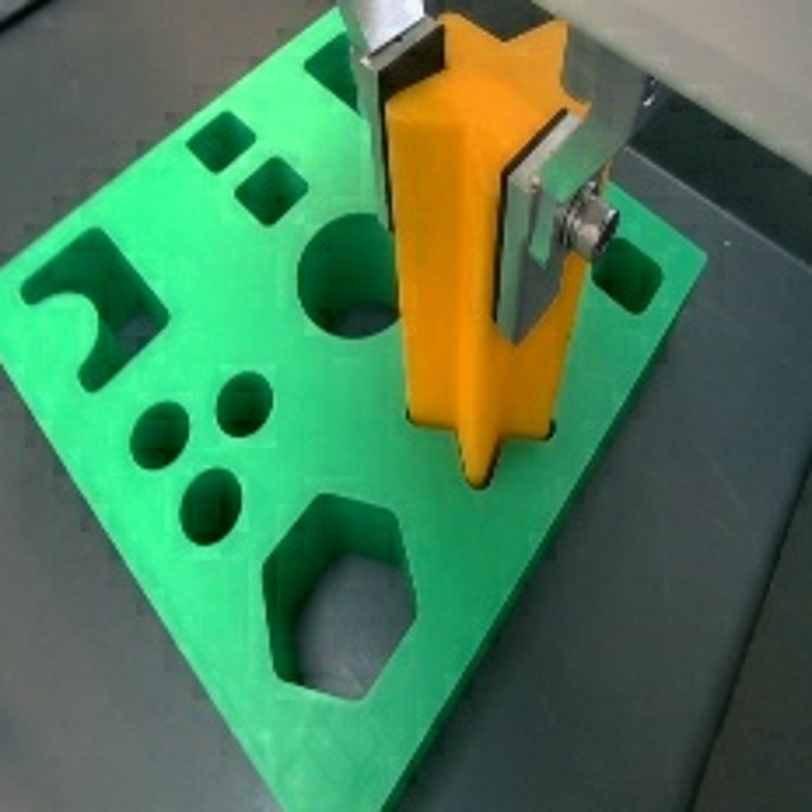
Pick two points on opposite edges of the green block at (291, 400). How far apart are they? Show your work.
True size ~ 23.6 cm
Endpoints: (36, 244), (538, 551)
Apparent size = sqrt((538 - 36)**2 + (551 - 244)**2) = 588 px
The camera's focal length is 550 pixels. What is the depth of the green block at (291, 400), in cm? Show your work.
Distance = focal length * true size / apparent size = 550 * 23.6 / 588 = 22.1 cm
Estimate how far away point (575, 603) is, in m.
0.23
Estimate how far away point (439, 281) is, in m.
0.15
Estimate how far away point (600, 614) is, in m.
0.23
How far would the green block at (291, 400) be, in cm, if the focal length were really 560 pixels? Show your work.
Distance = focal length * true size / apparent size = 560 * 23.6 / 588 = 22.5 cm
